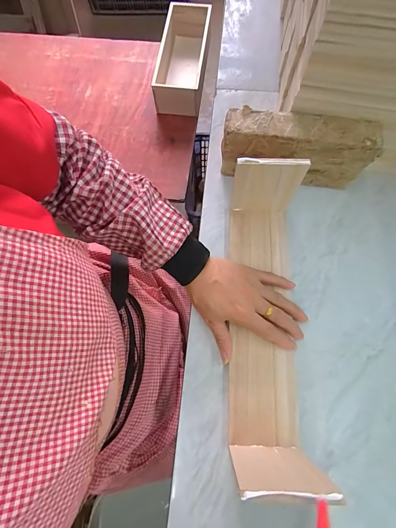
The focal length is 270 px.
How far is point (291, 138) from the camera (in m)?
0.382
